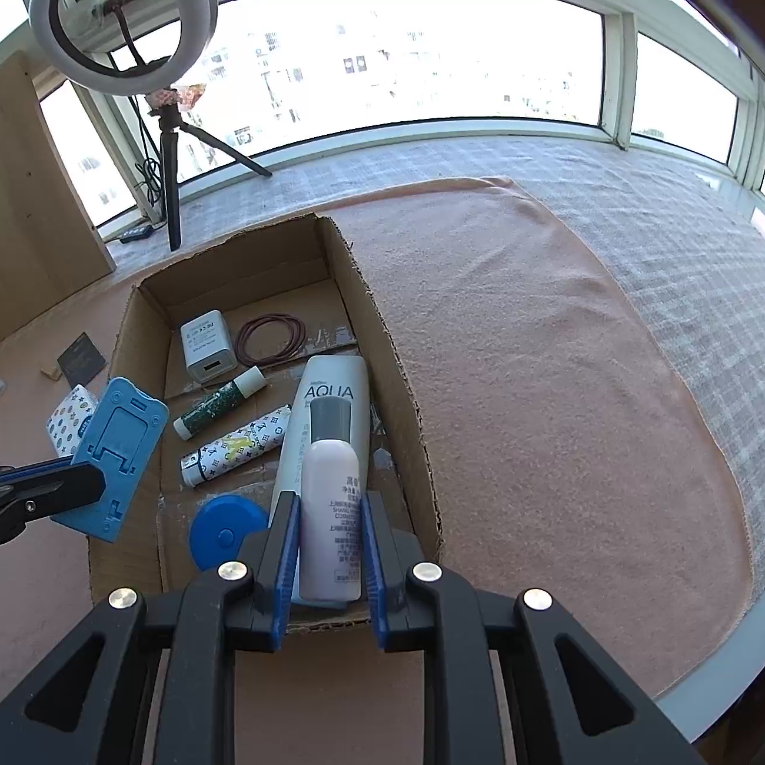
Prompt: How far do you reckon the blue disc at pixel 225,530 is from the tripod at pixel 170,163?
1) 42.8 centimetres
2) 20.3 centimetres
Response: 1

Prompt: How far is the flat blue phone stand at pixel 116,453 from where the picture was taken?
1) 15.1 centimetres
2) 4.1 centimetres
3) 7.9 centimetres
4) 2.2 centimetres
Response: 1

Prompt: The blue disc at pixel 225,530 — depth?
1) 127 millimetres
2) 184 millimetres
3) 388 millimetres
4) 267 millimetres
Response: 2

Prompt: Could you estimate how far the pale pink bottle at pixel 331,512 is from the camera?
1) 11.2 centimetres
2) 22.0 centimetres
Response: 1

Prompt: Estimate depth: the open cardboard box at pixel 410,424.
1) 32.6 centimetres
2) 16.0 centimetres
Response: 2

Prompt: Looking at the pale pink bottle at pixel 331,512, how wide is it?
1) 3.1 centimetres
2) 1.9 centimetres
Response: 2

